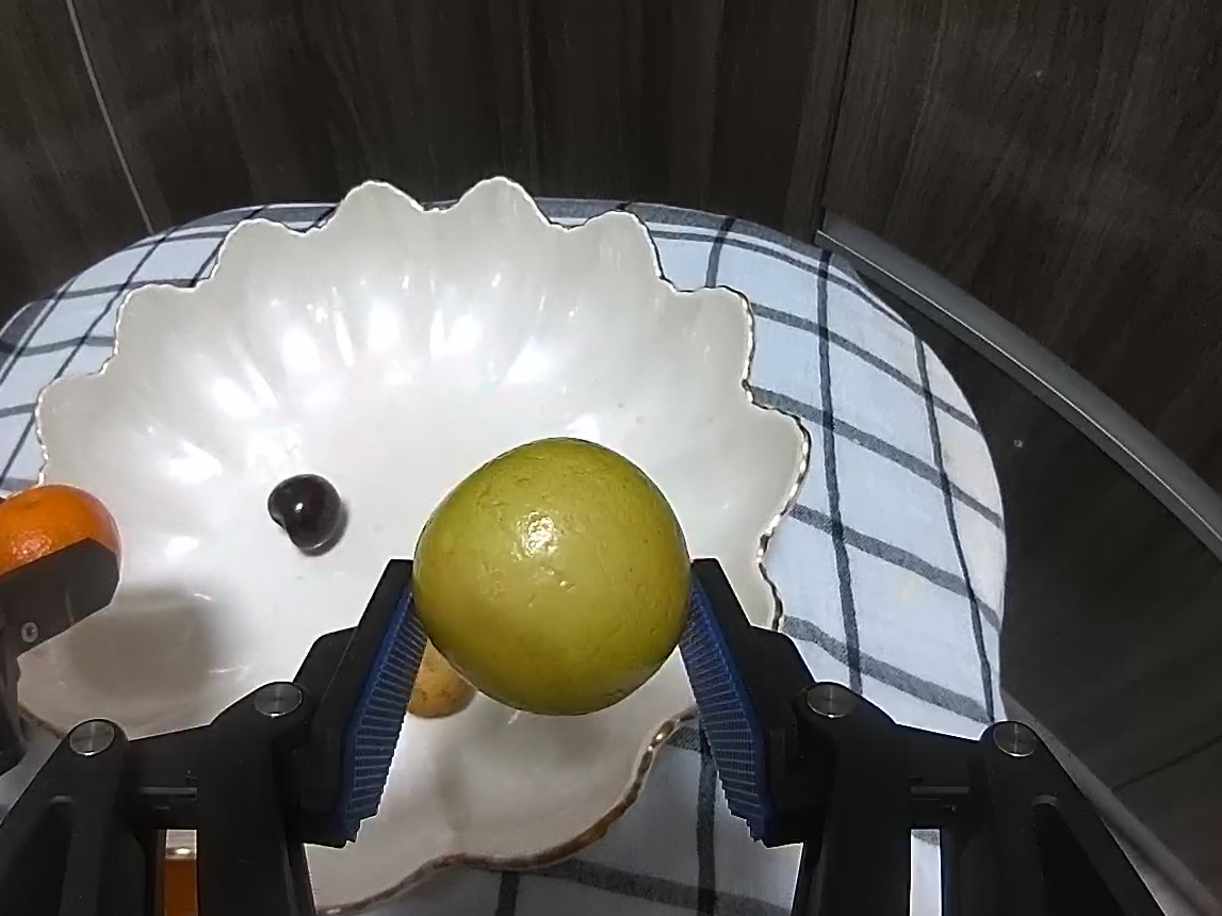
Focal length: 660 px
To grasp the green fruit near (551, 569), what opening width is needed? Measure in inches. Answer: 1.7 in
